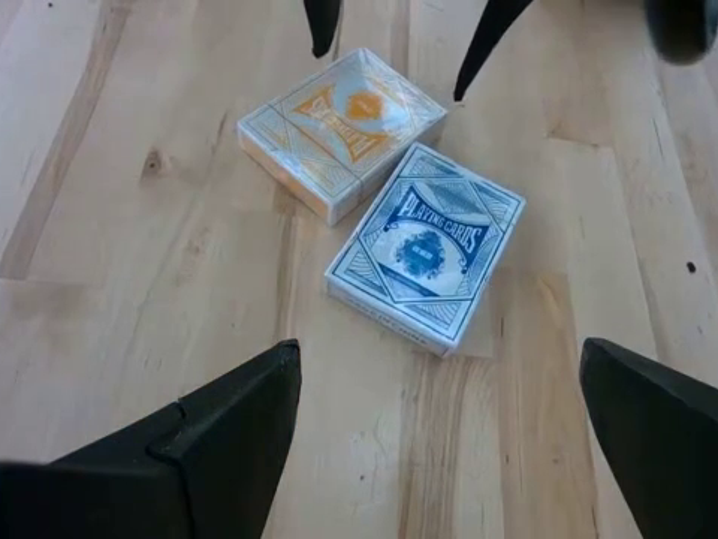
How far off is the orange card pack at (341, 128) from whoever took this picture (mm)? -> 248
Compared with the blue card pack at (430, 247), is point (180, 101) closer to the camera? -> nope
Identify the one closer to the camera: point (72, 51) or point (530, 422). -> point (530, 422)
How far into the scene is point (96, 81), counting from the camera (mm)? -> 268
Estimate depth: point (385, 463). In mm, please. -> 198
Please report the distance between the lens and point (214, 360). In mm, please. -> 210
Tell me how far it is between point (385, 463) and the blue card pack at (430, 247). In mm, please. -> 96
